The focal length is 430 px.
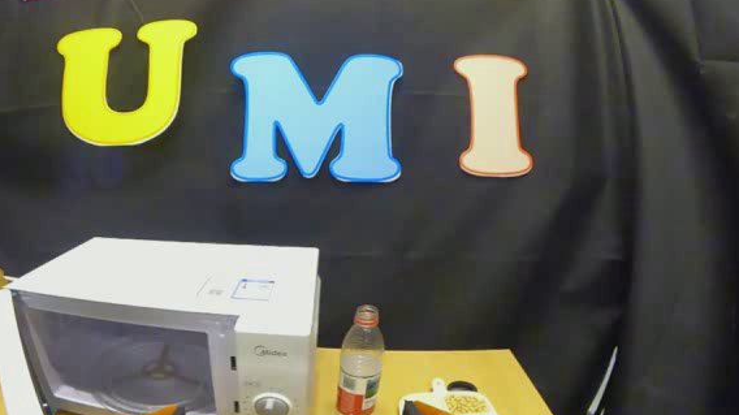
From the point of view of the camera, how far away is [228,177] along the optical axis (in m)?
0.794

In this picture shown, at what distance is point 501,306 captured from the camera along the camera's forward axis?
0.870 m

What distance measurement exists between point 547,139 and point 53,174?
3.598 ft

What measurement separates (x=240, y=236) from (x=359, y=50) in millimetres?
500

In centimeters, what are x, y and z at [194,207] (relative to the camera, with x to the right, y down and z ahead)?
(-35.2, -0.4, 79.0)

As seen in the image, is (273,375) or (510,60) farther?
(510,60)

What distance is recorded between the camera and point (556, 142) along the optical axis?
2.789 feet

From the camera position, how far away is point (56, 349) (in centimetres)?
44.4

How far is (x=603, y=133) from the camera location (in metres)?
0.836

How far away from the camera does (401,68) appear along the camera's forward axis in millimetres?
816

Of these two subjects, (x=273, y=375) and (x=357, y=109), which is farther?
(x=357, y=109)

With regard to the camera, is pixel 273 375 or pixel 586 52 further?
pixel 586 52

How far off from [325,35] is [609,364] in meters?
1.062

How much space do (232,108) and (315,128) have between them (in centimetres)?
17.4

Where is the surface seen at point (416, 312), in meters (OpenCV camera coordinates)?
(0.107, 0.251, 0.857)

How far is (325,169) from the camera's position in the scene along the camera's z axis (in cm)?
81.7

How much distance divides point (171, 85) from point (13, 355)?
2.199 ft

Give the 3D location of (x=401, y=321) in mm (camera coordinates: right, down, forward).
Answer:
(74, 273, 856)

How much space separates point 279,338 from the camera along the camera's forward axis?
38.5cm

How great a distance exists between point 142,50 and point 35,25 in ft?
1.112

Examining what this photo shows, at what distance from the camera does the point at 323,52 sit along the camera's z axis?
0.795 meters
